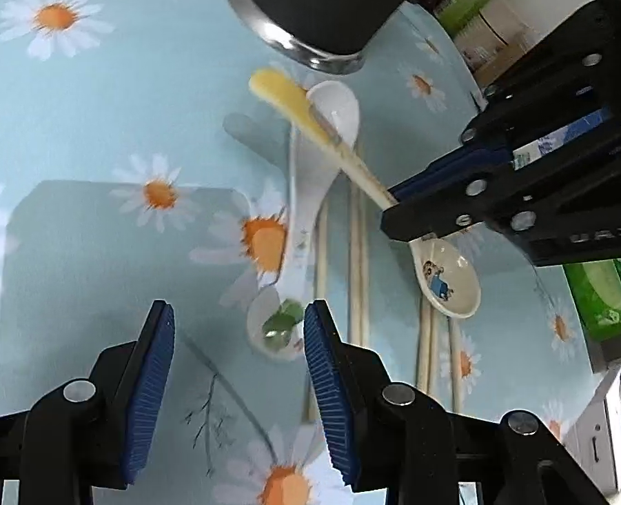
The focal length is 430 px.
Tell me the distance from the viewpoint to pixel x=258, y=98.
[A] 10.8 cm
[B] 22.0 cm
B
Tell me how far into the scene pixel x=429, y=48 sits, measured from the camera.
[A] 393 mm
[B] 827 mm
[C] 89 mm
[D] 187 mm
A
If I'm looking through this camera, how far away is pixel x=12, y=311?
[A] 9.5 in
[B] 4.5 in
B
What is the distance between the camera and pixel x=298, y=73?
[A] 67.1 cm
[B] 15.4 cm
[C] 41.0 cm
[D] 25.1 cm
D
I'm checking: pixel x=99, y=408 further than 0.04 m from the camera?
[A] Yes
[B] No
A
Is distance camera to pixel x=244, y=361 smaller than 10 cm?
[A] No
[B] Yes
A
